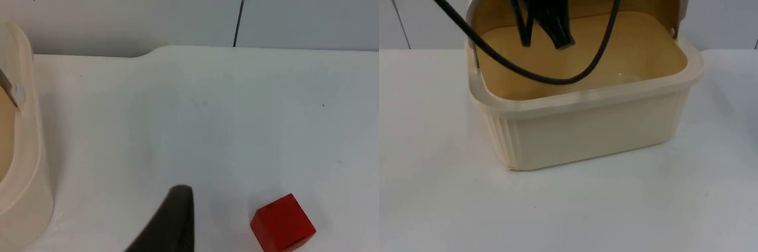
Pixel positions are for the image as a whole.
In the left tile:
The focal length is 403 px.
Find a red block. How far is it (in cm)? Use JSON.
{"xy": [281, 223], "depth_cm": 45.1}
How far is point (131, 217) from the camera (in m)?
0.492
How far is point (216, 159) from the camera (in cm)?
54.9
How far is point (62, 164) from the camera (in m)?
0.526
